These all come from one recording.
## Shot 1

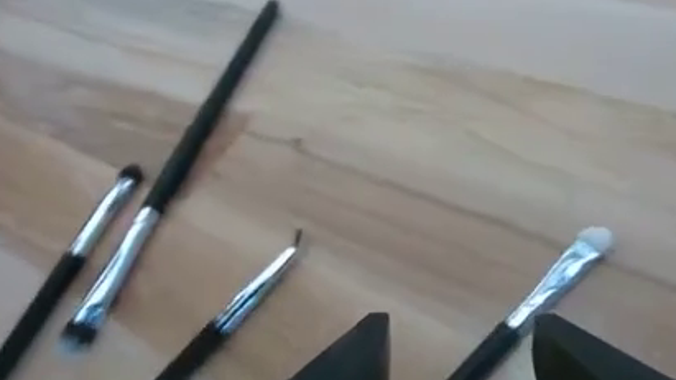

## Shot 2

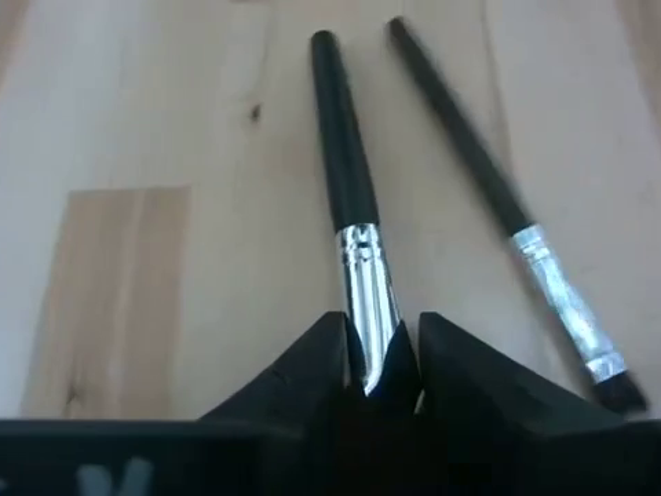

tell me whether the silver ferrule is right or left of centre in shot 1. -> left
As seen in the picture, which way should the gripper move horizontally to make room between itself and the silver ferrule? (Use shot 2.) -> left
